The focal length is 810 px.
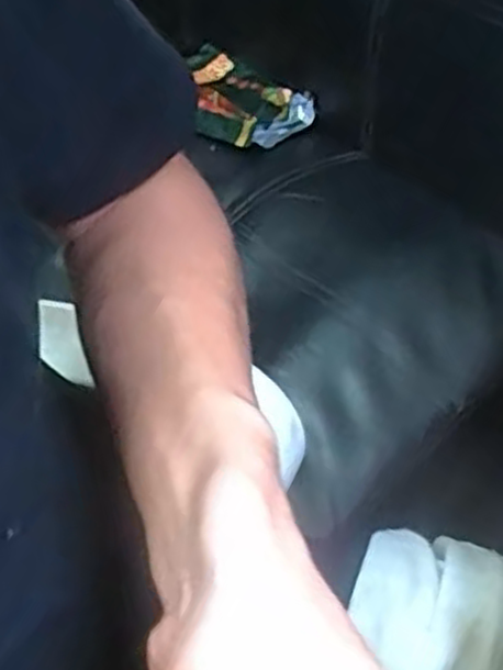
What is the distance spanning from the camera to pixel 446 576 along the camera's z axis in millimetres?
500

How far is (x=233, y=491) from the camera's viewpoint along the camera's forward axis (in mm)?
259

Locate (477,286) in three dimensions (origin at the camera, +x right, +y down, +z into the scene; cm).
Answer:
(23.6, -5.1, 81.5)

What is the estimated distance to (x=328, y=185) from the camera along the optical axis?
0.940 m

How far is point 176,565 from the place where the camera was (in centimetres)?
26.5

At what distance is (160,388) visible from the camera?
0.313 m

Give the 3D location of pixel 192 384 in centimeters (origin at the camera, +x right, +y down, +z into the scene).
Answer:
(-2.0, 1.8, 30.2)

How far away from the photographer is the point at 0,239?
29.1 cm

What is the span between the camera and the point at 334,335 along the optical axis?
0.817 meters

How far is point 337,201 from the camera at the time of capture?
3.031 ft

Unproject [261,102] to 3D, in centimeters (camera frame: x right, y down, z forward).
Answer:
(1.9, -30.1, 106.3)

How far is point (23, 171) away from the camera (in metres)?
0.298
